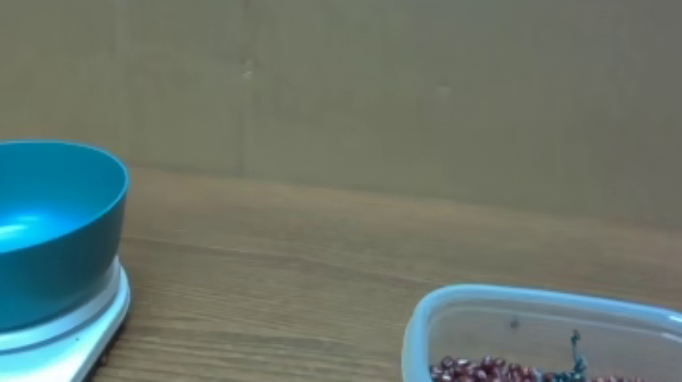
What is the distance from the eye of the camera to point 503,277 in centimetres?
51.0

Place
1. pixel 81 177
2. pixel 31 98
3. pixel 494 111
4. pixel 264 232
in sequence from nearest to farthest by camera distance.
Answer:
pixel 81 177 → pixel 264 232 → pixel 494 111 → pixel 31 98

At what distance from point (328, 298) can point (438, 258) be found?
115 millimetres

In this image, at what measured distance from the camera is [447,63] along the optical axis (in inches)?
23.18

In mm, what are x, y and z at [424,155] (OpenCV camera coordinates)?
(79, -35, 625)

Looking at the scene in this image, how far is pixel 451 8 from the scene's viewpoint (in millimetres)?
569

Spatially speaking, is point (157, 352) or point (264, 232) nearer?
point (157, 352)

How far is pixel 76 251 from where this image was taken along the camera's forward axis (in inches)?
12.64

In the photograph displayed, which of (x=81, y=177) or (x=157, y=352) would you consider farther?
(x=81, y=177)

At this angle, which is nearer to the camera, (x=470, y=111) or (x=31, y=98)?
(x=470, y=111)

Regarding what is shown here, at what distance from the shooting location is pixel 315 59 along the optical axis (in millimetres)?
599

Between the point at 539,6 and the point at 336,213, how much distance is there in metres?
0.25

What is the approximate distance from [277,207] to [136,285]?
0.18 metres

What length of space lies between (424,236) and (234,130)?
225 millimetres

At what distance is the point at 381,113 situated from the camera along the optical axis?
2.013 feet

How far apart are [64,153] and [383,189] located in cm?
33.1

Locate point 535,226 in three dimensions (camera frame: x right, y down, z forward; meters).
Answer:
(0.175, 0.033, 0.598)

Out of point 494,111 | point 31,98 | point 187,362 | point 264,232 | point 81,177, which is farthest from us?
point 31,98

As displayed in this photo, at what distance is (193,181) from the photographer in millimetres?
632

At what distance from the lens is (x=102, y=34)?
2.008 feet

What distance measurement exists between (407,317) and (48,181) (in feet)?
0.92

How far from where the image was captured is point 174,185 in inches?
24.34

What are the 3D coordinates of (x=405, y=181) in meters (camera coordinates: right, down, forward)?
(0.063, -0.010, 0.638)
